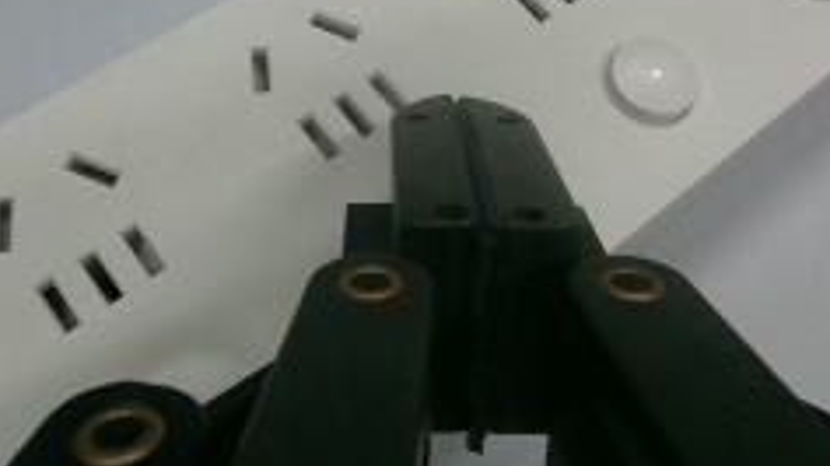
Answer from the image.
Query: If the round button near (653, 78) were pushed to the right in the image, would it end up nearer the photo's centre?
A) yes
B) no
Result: B
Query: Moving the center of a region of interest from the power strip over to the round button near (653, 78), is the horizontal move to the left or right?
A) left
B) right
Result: B
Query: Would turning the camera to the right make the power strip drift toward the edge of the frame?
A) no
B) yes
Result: B
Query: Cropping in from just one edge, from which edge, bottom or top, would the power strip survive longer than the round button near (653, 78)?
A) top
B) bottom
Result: A
